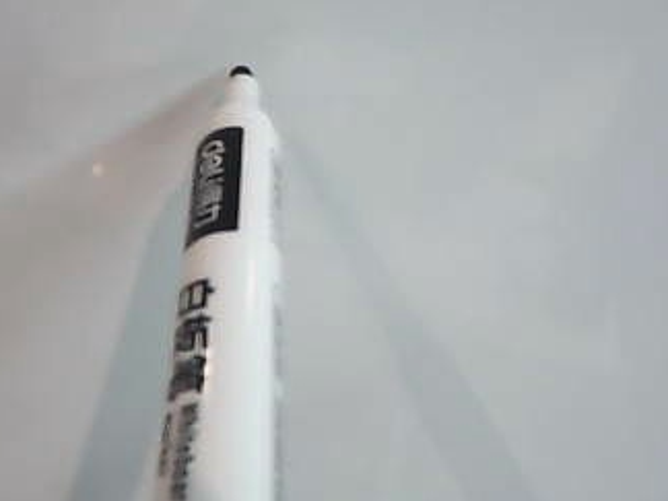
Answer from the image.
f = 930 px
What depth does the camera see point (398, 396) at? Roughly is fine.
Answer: 22 centimetres
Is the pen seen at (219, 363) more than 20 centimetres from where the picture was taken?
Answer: no
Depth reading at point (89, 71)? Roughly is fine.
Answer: 20 centimetres
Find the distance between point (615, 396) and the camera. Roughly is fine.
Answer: 22 centimetres
